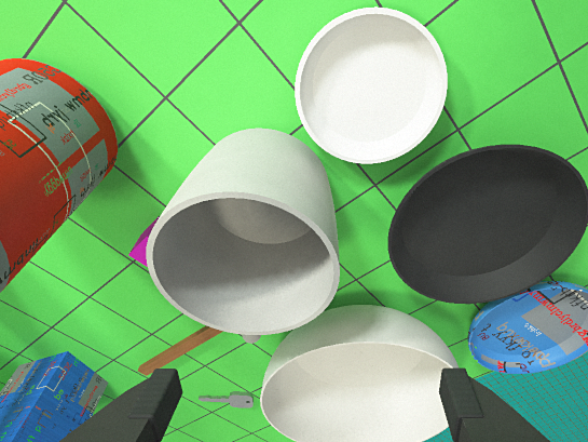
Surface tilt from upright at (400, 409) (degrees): 24
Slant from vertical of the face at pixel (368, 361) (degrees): 90
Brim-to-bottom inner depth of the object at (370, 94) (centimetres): 0.9
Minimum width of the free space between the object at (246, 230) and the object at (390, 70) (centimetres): 0.7
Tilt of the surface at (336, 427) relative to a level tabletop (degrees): 77
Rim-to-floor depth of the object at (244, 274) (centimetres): 6.5
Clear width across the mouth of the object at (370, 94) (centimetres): 6.5
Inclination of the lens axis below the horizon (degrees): 55
